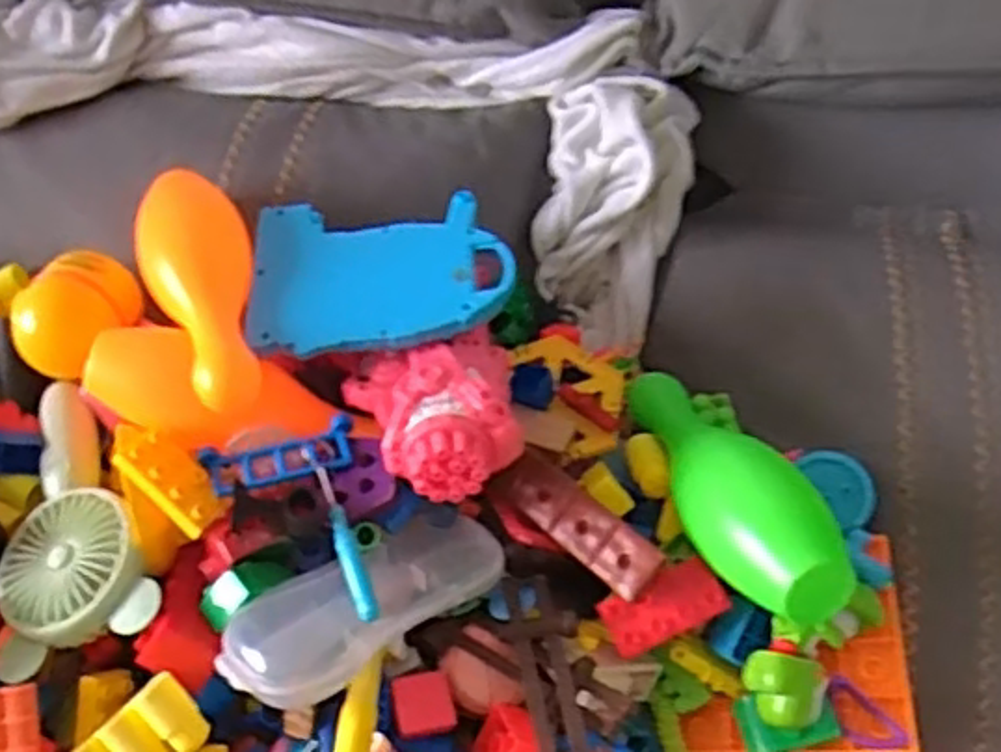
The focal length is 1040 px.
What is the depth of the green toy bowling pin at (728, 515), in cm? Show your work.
Endpoints: (627, 390), (844, 609)
Physical span ≈ 17.2 cm
Apparent span = √((844 - 627)² + (609 - 390)²) = 308 px
Distance = focal length × physical span / apparent span = 1040 × 17.2 / 308 = 58.1 cm
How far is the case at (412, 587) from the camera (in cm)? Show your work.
Endpoints: (234, 687), (480, 523)
Physical span ≈ 15.9 cm
Apparent span = √((480 - 234)² + (687 - 523)²) = 296 px
Distance = focal length × physical span / apparent span = 1040 × 15.9 / 296 = 55.9 cm
